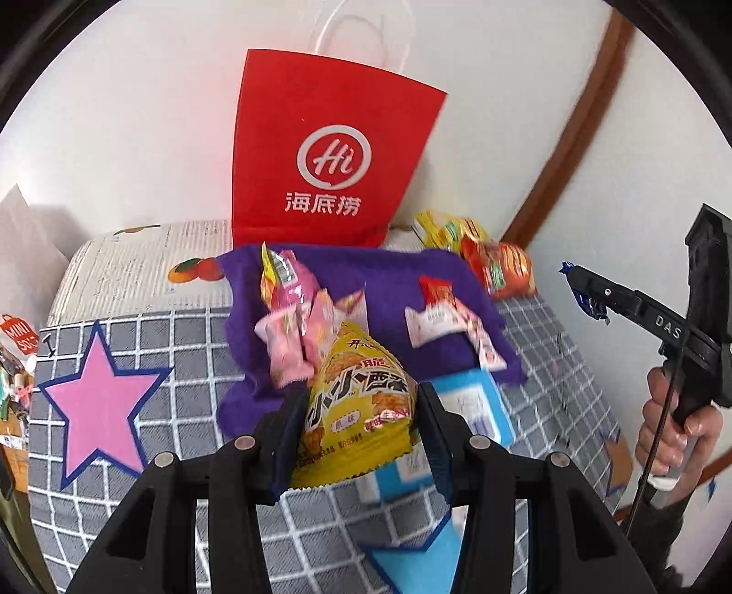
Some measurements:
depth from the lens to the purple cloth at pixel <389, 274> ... 403 millimetres
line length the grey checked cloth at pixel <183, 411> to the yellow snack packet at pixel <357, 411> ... 221 millimetres
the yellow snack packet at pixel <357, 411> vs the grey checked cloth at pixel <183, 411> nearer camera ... The yellow snack packet
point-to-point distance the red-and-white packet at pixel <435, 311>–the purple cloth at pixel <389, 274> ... 92 millimetres
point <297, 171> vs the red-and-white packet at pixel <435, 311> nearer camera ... Point <297, 171>
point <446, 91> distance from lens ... 340 millimetres
